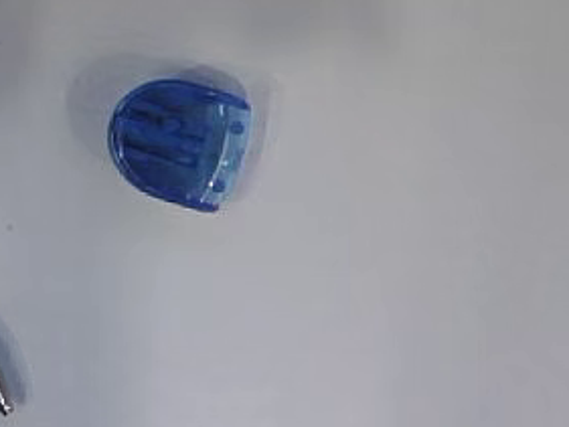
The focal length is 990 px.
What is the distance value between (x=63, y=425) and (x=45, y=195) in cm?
7.5

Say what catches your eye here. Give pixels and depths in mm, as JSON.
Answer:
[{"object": "blue pencil sharpener", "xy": [183, 144], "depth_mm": 297}]

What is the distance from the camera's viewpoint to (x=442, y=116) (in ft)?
1.034

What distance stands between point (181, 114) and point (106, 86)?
1.16 inches

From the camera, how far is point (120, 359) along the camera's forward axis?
1.027 feet

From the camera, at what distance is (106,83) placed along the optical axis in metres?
0.307

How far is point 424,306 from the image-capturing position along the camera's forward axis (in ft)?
1.046

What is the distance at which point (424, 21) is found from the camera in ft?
1.026

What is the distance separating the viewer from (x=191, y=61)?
309 mm

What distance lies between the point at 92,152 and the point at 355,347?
0.340 feet

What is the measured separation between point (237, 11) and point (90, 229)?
0.082 meters

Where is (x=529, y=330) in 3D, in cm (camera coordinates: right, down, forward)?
(7.6, 3.7, 32.2)

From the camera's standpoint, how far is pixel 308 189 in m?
0.314

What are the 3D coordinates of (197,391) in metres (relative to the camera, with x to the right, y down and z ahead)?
(-0.028, 0.057, 0.315)

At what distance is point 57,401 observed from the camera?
31.2 centimetres

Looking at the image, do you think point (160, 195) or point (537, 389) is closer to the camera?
point (160, 195)
